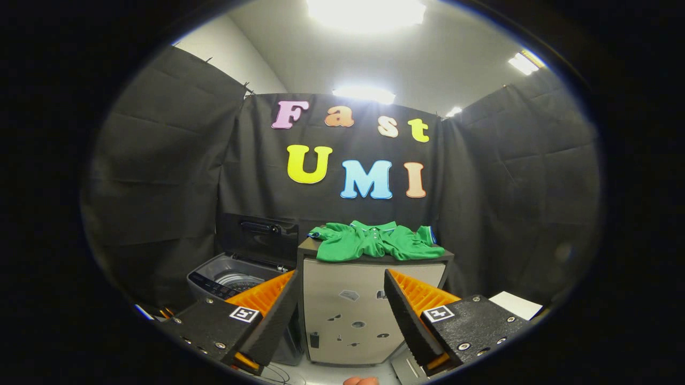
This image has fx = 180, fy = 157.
is the camera less than 20 centimetres away from the pale cabinet @ (353, 315)
No
Tell me which of the green polo shirt @ (374, 241) and the surface at (418, 96) sits nearer to the lens.
That's the green polo shirt @ (374, 241).
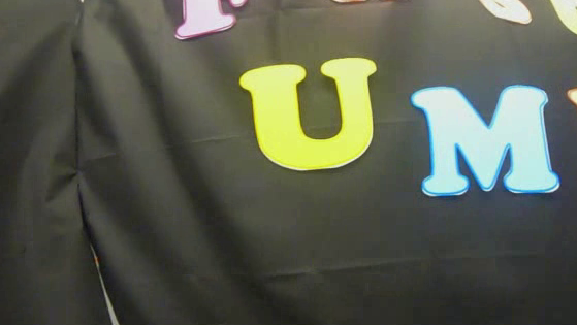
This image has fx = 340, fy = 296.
is the camera less than 100 centimetres away from the surface at (59, 306)
Yes
Tell me which of the surface at (26, 253) and the surface at (116, 256) sits nearer to the lens.
That's the surface at (26, 253).
